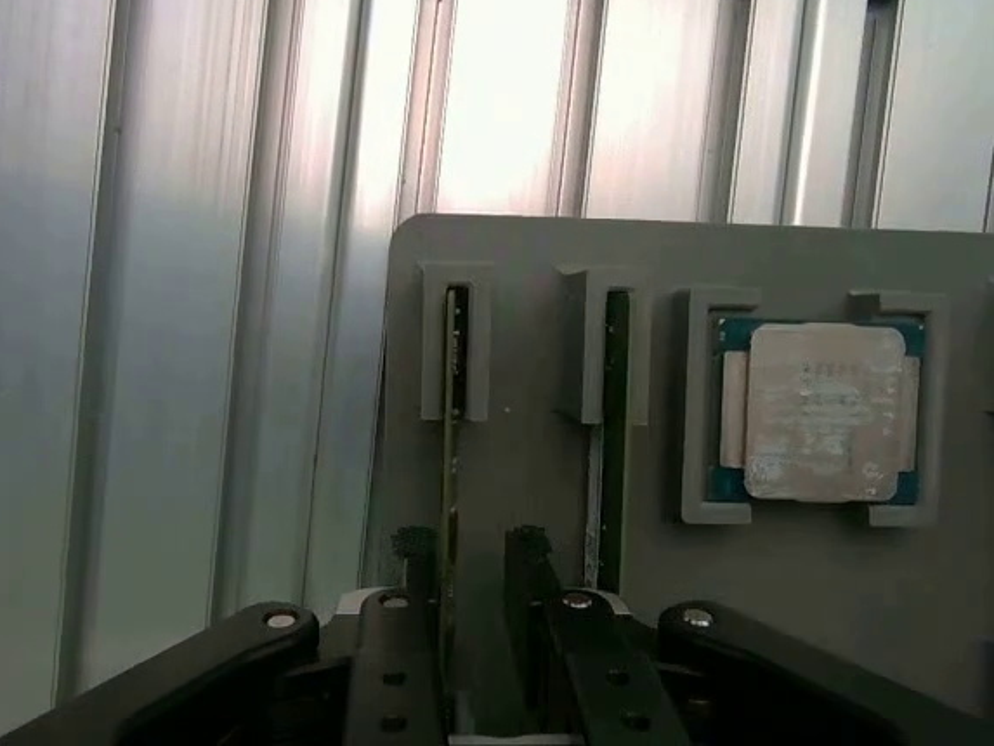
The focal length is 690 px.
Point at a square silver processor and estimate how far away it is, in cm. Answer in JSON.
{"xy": [830, 415], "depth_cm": 16.3}
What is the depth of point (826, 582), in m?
0.177
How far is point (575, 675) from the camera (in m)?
0.084
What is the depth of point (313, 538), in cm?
18.3
